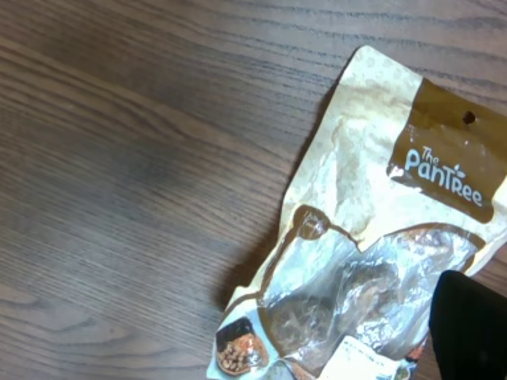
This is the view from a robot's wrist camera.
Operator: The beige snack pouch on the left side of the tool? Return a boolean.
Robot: false
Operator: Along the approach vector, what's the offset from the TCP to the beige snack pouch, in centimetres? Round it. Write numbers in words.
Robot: fourteen centimetres
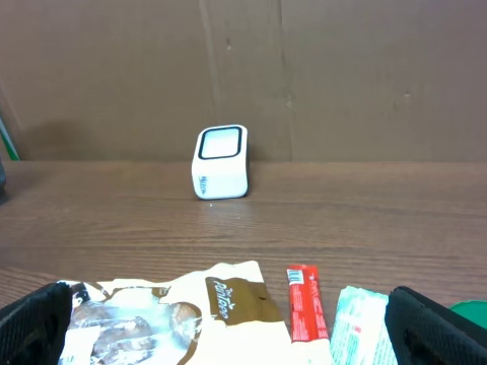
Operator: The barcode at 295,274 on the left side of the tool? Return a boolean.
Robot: false
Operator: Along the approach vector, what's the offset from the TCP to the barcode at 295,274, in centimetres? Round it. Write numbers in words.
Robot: twenty-one centimetres
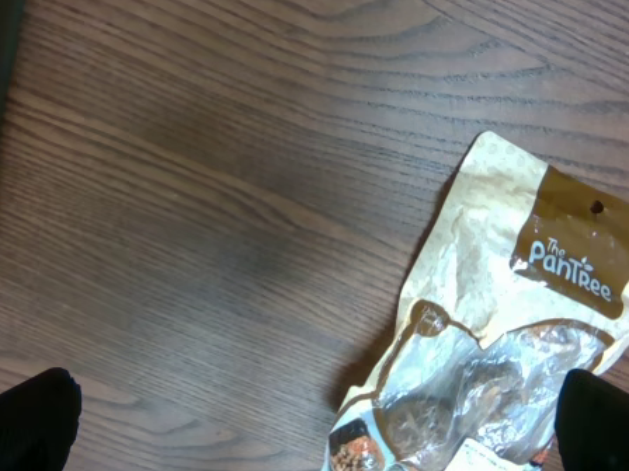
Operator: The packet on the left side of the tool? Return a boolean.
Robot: false
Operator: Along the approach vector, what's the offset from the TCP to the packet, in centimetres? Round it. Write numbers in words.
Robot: fourteen centimetres
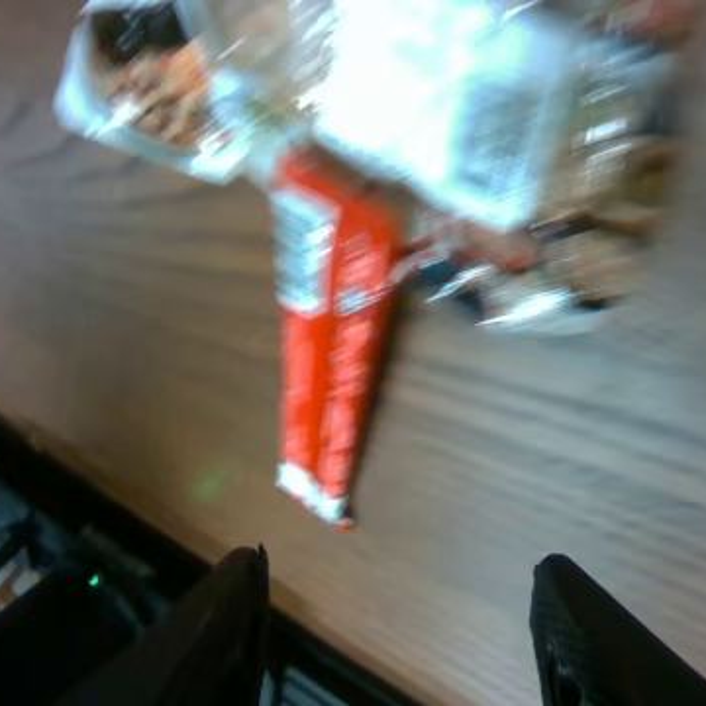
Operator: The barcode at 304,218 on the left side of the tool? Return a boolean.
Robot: true
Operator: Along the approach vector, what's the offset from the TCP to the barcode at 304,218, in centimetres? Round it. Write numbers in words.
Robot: eight centimetres
